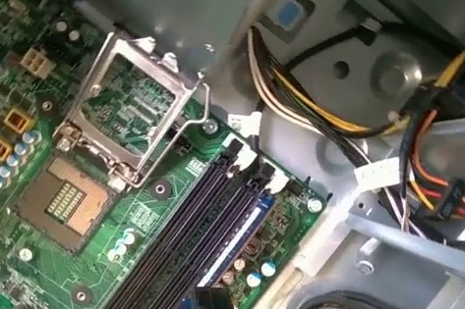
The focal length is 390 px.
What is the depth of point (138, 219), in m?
0.212
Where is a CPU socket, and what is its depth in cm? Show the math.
Position in the image: (70, 200)
Edges: (34, 181), (96, 226)
Span in pixels = √((96 − 34)² + (226 − 181)²) = 77 px
True span ≈ 4.1 cm
Distance = focal length × true span ÷ span in pixels = 390 × 4.1 ÷ 77 = 20.8 cm
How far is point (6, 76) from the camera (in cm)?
20.2
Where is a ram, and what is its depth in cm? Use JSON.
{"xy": [237, 233], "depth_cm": 19.4}
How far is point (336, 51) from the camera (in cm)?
21.5
